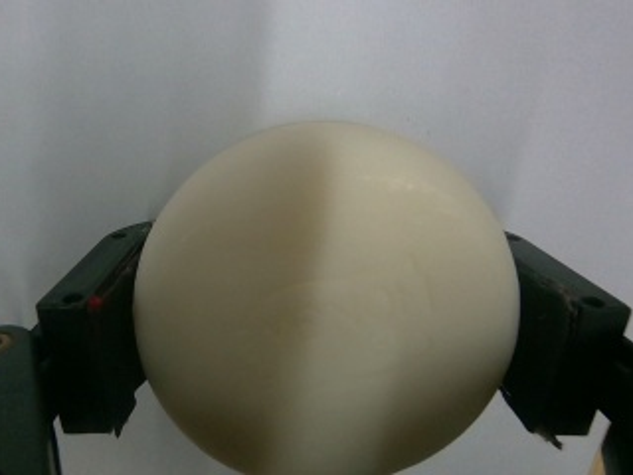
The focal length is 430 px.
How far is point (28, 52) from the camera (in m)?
0.090
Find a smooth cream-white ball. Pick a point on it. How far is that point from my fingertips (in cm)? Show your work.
Where the fingertips would meet: at (305, 266), depth: about 11.4 cm
Smooth cream-white ball: at (329, 303), depth: about 6.6 cm
Forward = object depth - fingertip depth = 6.6 - 11.4 = -4.8 cm
Right of the fingertips: about 0.0 cm
Down from the fingertips: about 0.3 cm
Straight-line distance = sqrt(forward^2 + right^2 + down^2) = sqrt((-4.8)^2 + 0.0^2 + 0.3^2) = 4.8 cm
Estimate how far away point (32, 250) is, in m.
0.102
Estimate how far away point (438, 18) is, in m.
0.088
